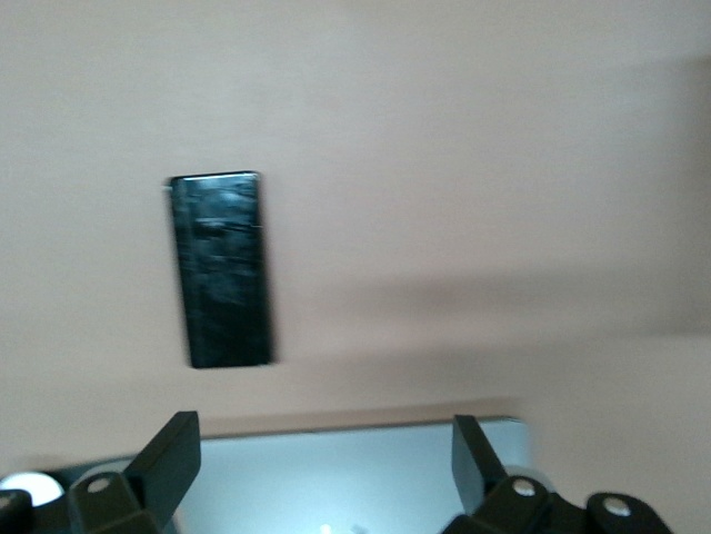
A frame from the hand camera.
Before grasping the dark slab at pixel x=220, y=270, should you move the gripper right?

no

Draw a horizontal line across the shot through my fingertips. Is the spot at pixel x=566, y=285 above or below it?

above

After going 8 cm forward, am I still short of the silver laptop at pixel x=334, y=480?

yes

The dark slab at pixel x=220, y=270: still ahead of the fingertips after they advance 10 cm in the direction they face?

yes

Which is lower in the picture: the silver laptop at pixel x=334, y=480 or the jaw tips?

the silver laptop at pixel x=334, y=480

